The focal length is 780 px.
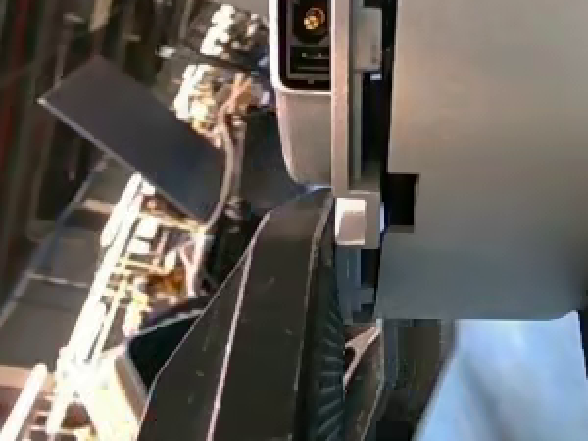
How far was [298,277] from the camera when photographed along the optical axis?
2.97 inches

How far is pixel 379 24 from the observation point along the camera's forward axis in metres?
0.074

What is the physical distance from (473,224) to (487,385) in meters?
0.231

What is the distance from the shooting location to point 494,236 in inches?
3.12

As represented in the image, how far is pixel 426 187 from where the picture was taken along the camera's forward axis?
7.6cm

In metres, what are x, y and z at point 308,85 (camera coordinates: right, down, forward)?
(0.002, -0.014, 0.081)

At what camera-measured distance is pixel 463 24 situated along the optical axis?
6.9 cm

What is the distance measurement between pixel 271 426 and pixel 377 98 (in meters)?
0.034

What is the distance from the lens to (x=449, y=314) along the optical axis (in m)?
0.090

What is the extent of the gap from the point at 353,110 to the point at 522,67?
0.017 meters

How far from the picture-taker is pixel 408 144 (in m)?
0.074

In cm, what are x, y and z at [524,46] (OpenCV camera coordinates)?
(2.1, -1.6, 6.9)

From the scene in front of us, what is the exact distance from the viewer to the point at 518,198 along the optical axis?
7.6 cm

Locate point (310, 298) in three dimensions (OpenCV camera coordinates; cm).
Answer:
(0.2, 0.7, 7.3)

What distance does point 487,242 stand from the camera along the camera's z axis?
8.0 cm

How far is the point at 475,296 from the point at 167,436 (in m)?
0.039
